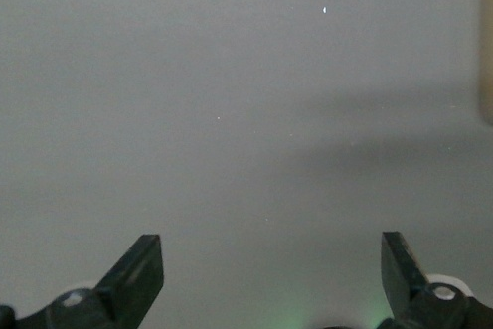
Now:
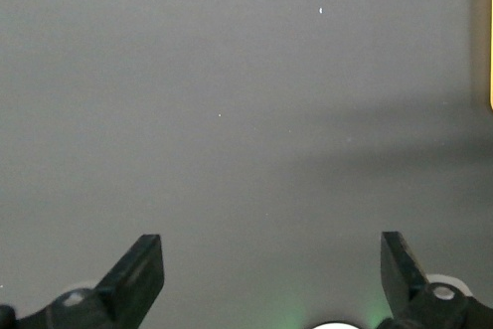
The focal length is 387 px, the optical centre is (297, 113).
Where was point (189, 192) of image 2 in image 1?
[187, 196]
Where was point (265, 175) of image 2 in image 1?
[266, 179]
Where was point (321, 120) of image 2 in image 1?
[324, 124]
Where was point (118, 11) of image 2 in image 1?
[112, 9]
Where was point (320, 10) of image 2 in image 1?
[324, 9]
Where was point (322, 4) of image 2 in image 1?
[326, 3]
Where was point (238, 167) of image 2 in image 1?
[237, 171]
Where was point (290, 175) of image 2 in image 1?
[291, 179]
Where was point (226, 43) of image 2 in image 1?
[225, 43]
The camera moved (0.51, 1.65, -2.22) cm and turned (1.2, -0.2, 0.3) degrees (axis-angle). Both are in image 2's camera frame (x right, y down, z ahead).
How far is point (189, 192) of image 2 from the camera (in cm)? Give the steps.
Match in image 1: (187, 196)
Lens distortion: small
With the camera's turn undone = (187, 196) rotated by (-1.2, 0.2, -0.3) degrees = (188, 205)
Parallax in y = 205 - 192 = 13 px
Pixels from centre = 205 - 113 = 92 px
Depth = (focal length * move down - pixels from centre * move ahead) / parallax = (387 * 1.65 - 92 * (-2.22)) / 13 = (638.55 - (-204.24)) / 13 = 842.79 / 13 = 64.8 cm
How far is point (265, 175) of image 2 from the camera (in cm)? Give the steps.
Match in image 1: (266, 179)
Lens distortion: small
With the camera's turn undone = (266, 179) rotated by (-1.2, 0.2, -0.3) degrees = (268, 188)
Parallax in y = 188 - 175 = 13 px
Pixels from centre = 188 - 113 = 75 px
Depth = (focal length * move down - pixels from centre * move ahead) / parallax = (387 * 1.65 - 75 * (-2.22)) / 13 = (638.55 - (-166.5)) / 13 = 805.05 / 13 = 61.9 cm
